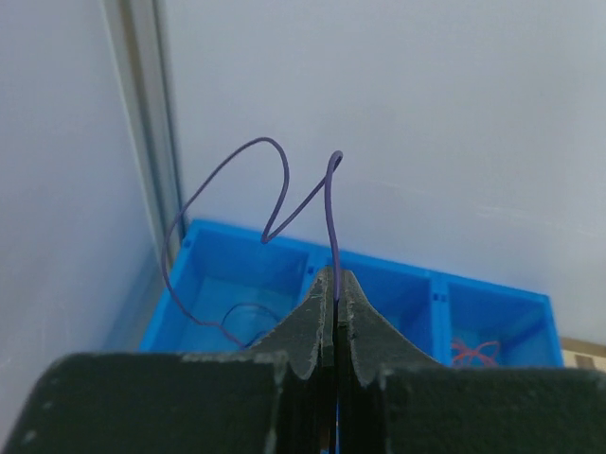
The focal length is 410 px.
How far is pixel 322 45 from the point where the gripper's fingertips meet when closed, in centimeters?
22.8

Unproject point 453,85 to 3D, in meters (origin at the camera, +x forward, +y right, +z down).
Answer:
(0.316, 0.119, -0.113)

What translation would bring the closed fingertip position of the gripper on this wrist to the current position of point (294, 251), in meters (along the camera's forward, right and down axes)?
(0.345, -0.021, 0.010)

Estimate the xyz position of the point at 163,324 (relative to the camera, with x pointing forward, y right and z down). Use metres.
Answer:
(0.424, -0.139, 0.099)

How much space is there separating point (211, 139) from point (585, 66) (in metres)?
0.322

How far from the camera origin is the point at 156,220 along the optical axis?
0.479 m

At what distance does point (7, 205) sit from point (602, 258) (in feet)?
1.777

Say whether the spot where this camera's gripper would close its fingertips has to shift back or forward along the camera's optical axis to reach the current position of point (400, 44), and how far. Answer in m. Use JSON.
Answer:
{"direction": "forward", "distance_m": 0.152}

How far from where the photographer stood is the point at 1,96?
22.7 cm

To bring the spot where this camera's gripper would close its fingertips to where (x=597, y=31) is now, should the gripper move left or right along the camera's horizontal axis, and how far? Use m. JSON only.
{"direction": "right", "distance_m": 0.193}

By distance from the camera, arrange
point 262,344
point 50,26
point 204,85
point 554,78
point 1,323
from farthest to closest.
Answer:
1. point 204,85
2. point 554,78
3. point 1,323
4. point 50,26
5. point 262,344

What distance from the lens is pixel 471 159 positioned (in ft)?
1.195

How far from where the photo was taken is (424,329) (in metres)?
0.473

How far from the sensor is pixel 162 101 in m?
0.364

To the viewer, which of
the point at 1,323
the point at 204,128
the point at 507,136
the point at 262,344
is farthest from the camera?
the point at 204,128

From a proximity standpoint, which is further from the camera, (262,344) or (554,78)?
(554,78)

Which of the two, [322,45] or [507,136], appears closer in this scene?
[322,45]

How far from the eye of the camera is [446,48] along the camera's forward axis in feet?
0.969

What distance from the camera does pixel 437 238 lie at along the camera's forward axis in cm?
45.5

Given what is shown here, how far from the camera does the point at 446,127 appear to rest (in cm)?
34.4

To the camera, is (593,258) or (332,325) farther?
(593,258)

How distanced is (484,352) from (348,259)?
0.807ft

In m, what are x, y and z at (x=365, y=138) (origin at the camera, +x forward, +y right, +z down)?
(0.370, 0.058, -0.081)

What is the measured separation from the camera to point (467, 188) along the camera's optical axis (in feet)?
1.284

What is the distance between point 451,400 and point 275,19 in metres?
0.323

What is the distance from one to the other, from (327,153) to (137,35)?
18.0 cm

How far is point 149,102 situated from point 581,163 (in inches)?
15.03
